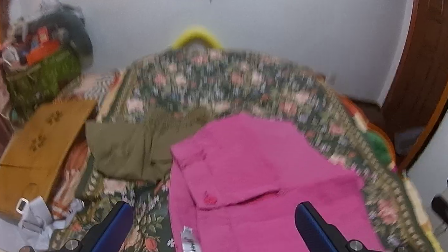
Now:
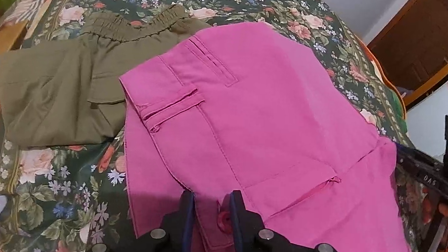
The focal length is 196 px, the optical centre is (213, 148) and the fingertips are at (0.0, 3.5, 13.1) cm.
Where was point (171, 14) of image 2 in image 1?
[198, 111]
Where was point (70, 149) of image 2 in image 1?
[137, 182]
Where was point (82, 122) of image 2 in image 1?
[146, 170]
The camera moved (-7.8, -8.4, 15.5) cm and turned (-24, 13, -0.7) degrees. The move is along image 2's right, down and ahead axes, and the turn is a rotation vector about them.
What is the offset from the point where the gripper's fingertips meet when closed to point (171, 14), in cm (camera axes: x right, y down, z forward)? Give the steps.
Match in image 1: (198, 111)
Lens distortion: too large to triangulate
Estimated depth ≈ 24.2 cm
Right of the camera ≈ -6.4 cm
Down from the camera ≈ -20.2 cm
Offset = (right, down, depth) - fingertips = (-6.4, -20.2, 24.2) - (0.0, 3.5, 13.1) = (-6.4, -23.7, 11.1) cm
Between the fingers? no
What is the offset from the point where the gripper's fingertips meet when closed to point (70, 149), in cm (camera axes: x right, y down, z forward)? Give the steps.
Match in image 1: (137, 182)
Lens distortion: too large to triangulate
Estimated depth ≈ 18.2 cm
Right of the camera ≈ -16.6 cm
Down from the camera ≈ 0.2 cm
Offset = (right, down, depth) - fingertips = (-16.6, 0.2, 18.2) - (0.0, 3.5, 13.1) = (-16.6, -3.3, 5.1) cm
Between the fingers? no
